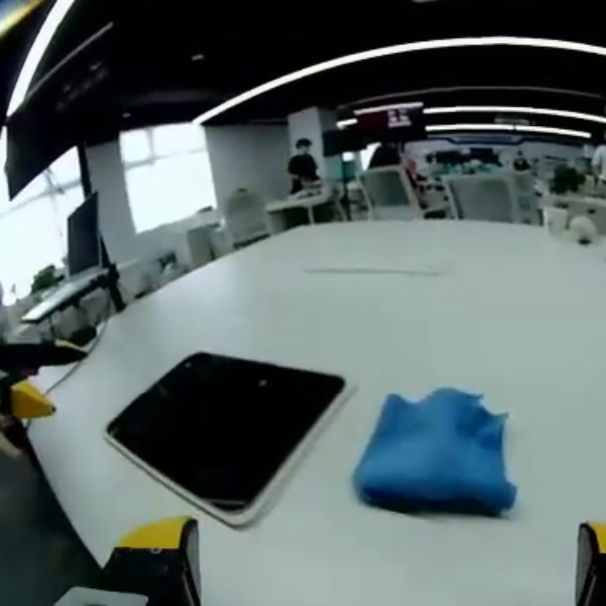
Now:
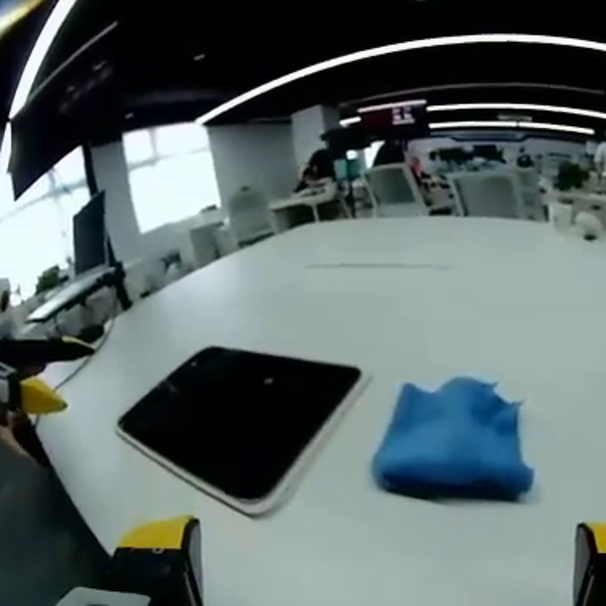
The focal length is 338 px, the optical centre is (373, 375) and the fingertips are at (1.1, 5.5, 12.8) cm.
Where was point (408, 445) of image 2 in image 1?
[390, 459]
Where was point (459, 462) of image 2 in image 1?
[441, 478]
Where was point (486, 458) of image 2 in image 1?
[469, 473]
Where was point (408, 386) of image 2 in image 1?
[393, 396]
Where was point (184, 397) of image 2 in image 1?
[174, 401]
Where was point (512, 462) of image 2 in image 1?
[495, 479]
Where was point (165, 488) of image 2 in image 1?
[152, 495]
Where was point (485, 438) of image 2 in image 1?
[468, 453]
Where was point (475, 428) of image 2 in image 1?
[459, 442]
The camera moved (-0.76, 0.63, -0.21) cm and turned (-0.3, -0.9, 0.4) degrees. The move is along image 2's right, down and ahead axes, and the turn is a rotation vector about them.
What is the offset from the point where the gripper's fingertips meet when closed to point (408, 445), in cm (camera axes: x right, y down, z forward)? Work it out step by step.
Same point in image 1: (390, 459)
Lens distortion: small
Corrected for the turn = (390, 459) rotated by (0.3, 0.9, -0.4) degrees = (396, 457)
Shift in x = 396 - 408 = -12 px
Pixels from centre = 396 - 373 = 23 px
Depth = (focal length × move right - pixels from centre × move ahead) / shift = (338 × (-0.76) - 23 × (-0.21)) / (-12) = (-256.88 - (-4.83)) / (-12) = -252.05 / (-12) = 21.0 cm
Right of the camera = (x - centre x) × depth / focal length = (408 - 373) × 21.0 / 338 = 2.2 cm
Down from the camera = (y - centre y) × depth / focal length = (445 - 375) × 21.0 / 338 = 4.3 cm
Offset = (right, down, depth) - fingertips = (2.2, 4.3, 21.0) - (1.1, 5.5, 12.8) = (1.1, -1.2, 8.2) cm
Between the fingers? no
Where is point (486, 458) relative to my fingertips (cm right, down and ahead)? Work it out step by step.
Same point in image 1: (469, 473)
Lens distortion: too large to triangulate
Depth ≈ 18.0 cm
Right of the camera ≈ 6.4 cm
Down from the camera ≈ 4.7 cm
Offset = (right, down, depth) - fingertips = (6.4, 4.7, 18.0) - (1.1, 5.5, 12.8) = (5.3, -0.8, 5.2) cm
Between the fingers? no
